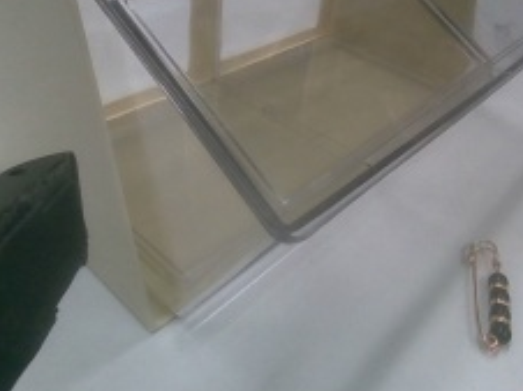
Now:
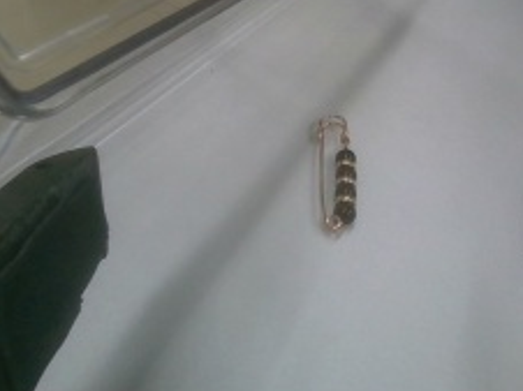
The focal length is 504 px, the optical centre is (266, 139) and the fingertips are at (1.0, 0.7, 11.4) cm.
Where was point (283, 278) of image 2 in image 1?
[445, 389]
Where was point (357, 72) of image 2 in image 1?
[504, 200]
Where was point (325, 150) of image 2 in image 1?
[477, 274]
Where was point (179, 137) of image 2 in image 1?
[347, 256]
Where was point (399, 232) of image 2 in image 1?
out of view
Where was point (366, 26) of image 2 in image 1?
[512, 154]
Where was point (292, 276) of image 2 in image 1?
[453, 388]
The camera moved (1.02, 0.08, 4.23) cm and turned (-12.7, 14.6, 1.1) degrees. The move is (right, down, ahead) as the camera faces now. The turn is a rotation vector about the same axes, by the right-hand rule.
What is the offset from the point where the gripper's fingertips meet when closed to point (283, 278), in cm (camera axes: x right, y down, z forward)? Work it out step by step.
In image 1: (445, 389)
Lens distortion: small
Without the rotation = (445, 389) rotated by (12.7, -14.6, -1.1) degrees = (304, 250)
Shift in y = 250 - 278 = -28 px
Pixels from centre = 250 - 139 = 111 px
Depth = (focal length * move down - pixels from centre * move ahead) / shift = (504 * 0.08 - 111 * 4.23) / (-28) = (40.32 - 469.53) / (-28) = -429.21 / (-28) = 15.3 cm
Right of the camera = (x - centre x) * depth / focal length = (283 - 266) * 15.3 / 504 = 0.5 cm
Down from the camera = (y - centre y) * depth / focal length = (278 - 139) * 15.3 / 504 = 4.2 cm
Offset = (right, down, depth) - fingertips = (0.5, 4.2, 15.3) - (1.0, 0.7, 11.4) = (-0.5, 3.5, 3.9) cm
Would closing now pinch that exact spot? no
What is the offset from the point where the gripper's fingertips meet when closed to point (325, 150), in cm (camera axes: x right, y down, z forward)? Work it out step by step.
In image 1: (477, 274)
Lens distortion: small, but the parallax is too slight for a reliable depth
Depth ≈ 19.8 cm
Right of the camera = (x - centre x) * depth / focal length = (325 - 266) * 19.8 / 504 = 2.3 cm
Down from the camera = (y - centre y) * depth / focal length = (150 - 139) * 19.8 / 504 = 0.4 cm
Offset = (right, down, depth) - fingertips = (2.3, 0.4, 19.8) - (1.0, 0.7, 11.4) = (1.3, -0.3, 8.4) cm
Would closing now pinch that exact spot? no
